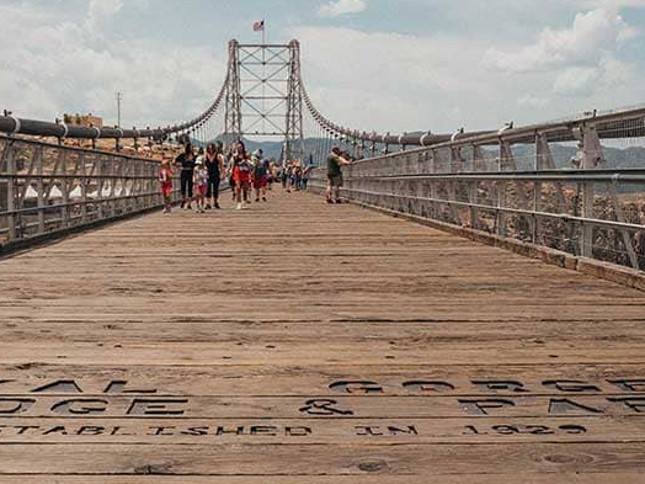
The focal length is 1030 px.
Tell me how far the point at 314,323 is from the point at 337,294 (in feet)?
4.26

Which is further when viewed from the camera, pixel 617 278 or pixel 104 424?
pixel 617 278

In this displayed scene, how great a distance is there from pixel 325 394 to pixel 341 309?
7.53 feet

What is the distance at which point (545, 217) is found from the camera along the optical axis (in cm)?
908

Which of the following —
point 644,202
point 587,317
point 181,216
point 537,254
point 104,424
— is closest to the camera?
point 104,424

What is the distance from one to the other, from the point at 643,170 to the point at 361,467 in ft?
14.6

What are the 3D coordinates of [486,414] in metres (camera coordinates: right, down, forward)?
(0.51, 0.54, 3.23)

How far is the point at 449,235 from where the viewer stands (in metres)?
12.4

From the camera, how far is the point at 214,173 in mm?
21667

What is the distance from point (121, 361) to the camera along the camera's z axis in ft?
13.4

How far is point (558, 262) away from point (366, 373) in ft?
15.6

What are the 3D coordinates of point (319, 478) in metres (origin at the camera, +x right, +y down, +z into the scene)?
(-0.01, 0.58, 2.53)

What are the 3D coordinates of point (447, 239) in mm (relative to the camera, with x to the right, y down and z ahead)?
(1402, -25, 11742)

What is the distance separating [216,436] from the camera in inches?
115

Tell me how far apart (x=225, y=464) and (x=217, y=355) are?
1622 mm

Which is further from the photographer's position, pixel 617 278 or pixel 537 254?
pixel 537 254

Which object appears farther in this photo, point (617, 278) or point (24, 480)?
point (617, 278)

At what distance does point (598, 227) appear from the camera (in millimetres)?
7759

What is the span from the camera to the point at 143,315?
5458 millimetres

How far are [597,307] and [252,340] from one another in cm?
223

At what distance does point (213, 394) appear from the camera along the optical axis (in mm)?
3473

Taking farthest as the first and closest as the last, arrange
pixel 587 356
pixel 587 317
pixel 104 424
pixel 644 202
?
pixel 644 202 > pixel 587 317 > pixel 587 356 > pixel 104 424

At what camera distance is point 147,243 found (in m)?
11.4
